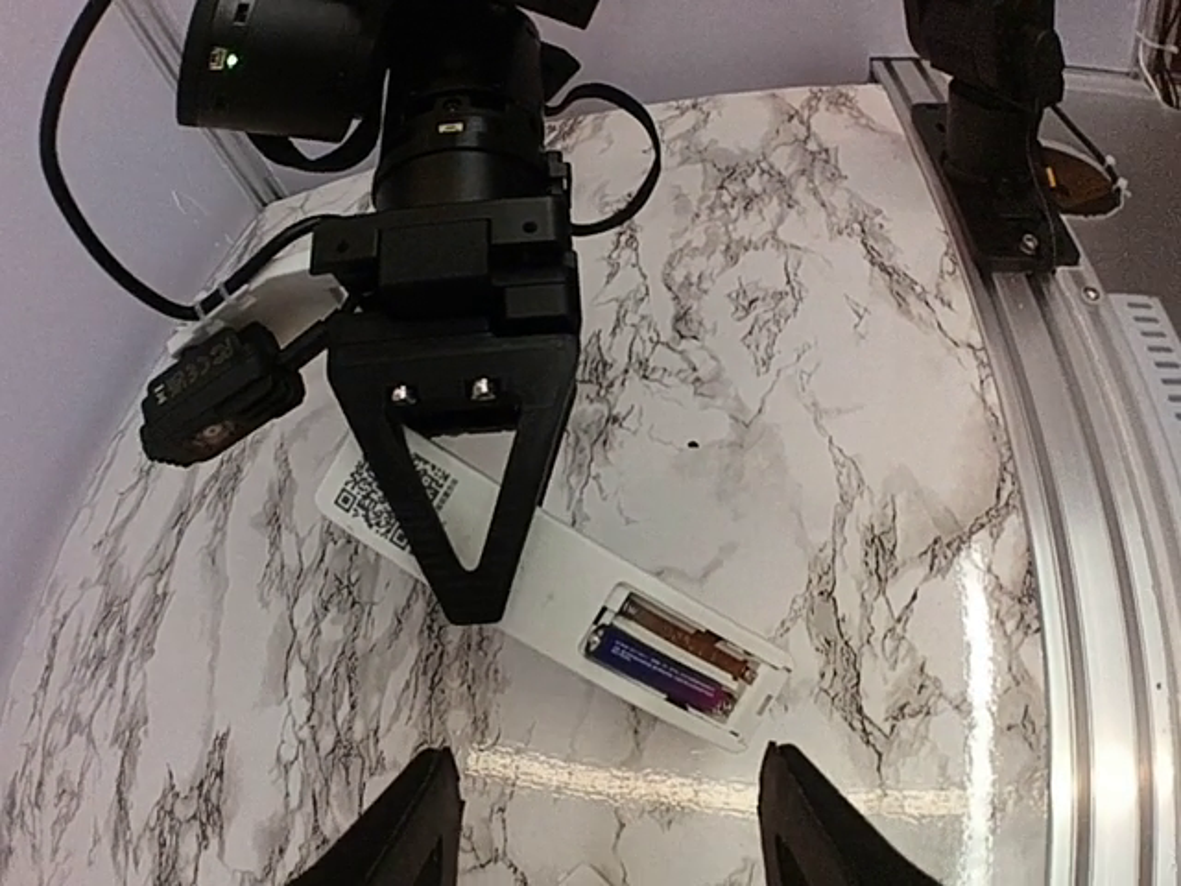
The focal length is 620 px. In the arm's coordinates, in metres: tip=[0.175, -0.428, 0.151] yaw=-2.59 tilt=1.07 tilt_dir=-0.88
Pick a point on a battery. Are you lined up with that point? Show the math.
Battery: pixel (613, 646)
Going straight down, the gripper lands at: (708, 816)
Gap right in the picture ≈ -0.015 m
Gap up in the picture ≈ 0.044 m
Picture right, in the arm's axes = (cos(yaw), sin(yaw)) = (cos(-2.59), sin(-2.59)) = (-0.852, -0.524)
Picture up, in the arm's axes = (-sin(yaw), cos(yaw)) = (0.524, -0.852)
Move = gap right × picture right + gap up × picture up = -0.015 × (-0.852, -0.524) + 0.044 × (0.524, -0.852) = (0.036, -0.030) m
New position = tip + move = (0.175, -0.428) + (0.036, -0.030) = (0.211, -0.458) m
Length of the move = √(0.036² + (-0.030)²) = 0.047 m
Lined up (within 0.02 m)? 0.047 ≥ 0.02, so no
